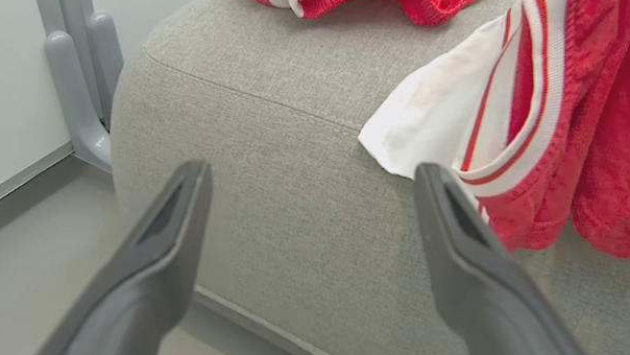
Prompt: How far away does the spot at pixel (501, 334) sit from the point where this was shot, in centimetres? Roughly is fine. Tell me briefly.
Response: The depth is 8 centimetres.

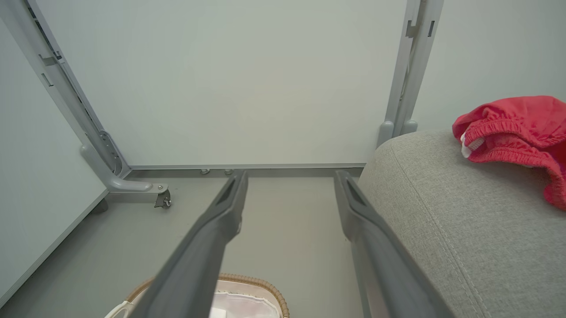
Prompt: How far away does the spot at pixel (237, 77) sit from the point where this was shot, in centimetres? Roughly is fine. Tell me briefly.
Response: The depth is 59 centimetres.

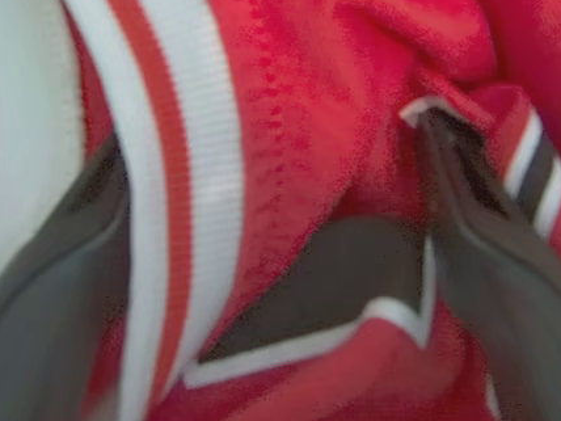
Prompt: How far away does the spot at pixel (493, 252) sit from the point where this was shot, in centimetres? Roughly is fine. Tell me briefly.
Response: The depth is 8 centimetres.

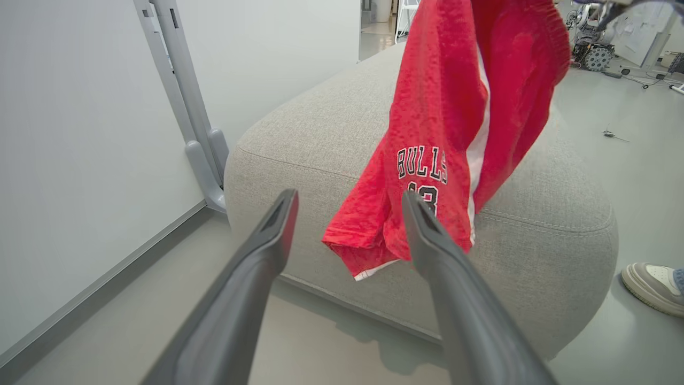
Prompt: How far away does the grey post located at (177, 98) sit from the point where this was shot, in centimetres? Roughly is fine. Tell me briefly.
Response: The depth is 53 centimetres.

